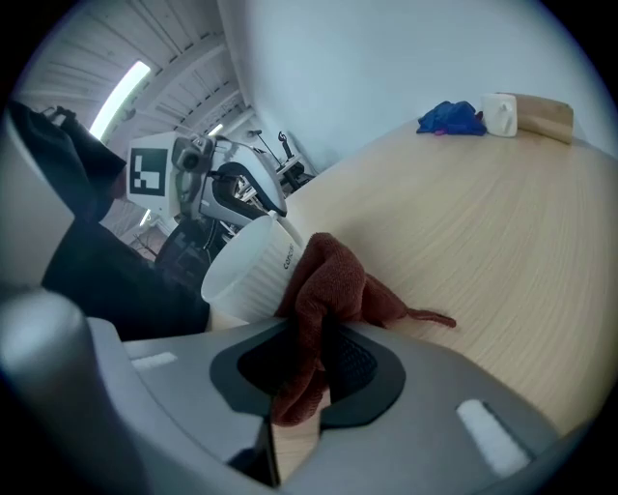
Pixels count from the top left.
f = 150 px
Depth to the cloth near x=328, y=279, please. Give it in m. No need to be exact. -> 0.10m
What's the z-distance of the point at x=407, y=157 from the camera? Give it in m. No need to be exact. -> 0.26m
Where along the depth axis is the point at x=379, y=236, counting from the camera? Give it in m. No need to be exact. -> 0.17m
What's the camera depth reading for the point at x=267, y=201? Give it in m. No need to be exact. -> 0.16m
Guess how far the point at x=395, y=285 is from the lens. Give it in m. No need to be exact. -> 0.12m
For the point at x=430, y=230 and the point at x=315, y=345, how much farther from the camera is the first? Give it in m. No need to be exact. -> 0.04m
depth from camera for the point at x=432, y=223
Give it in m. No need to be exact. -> 0.14m
